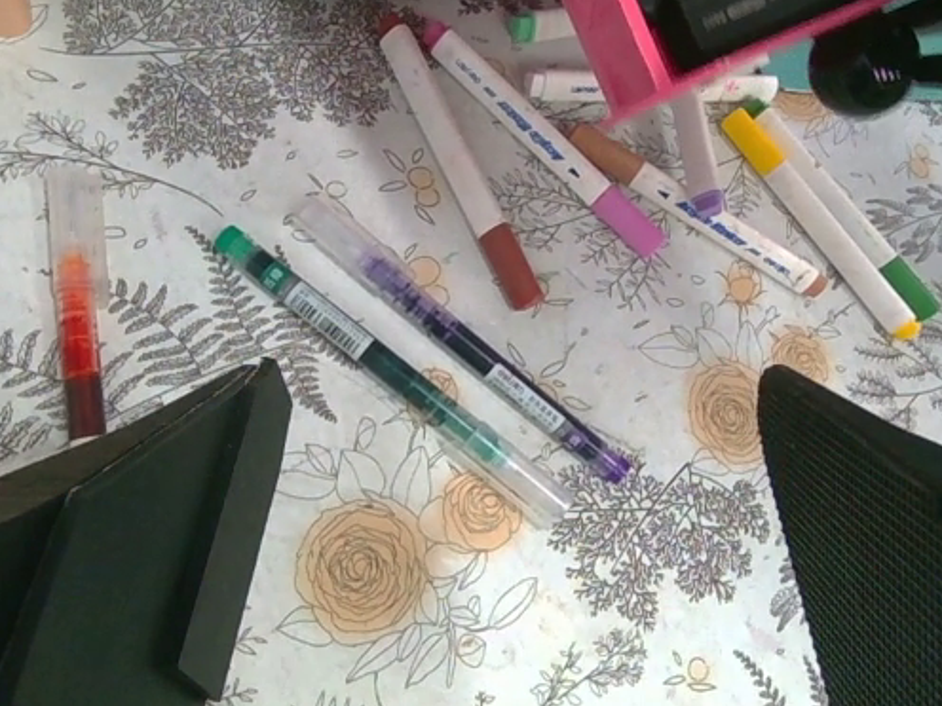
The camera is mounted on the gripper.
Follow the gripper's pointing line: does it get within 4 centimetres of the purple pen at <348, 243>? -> nope
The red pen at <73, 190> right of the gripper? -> nope
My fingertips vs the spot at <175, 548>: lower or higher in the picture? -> In the picture, the fingertips appear higher than the spot at <175, 548>.
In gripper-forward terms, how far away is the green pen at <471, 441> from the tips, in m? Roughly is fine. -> About 0.05 metres.
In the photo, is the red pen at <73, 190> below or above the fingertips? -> In the photo, the red pen at <73, 190> is above the fingertips.
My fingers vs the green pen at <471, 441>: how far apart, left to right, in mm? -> I'd say 16 millimetres left.
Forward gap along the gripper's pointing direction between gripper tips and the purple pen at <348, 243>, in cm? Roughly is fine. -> Around 10 centimetres to go.
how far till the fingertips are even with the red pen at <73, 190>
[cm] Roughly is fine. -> Approximately 10 centimetres.
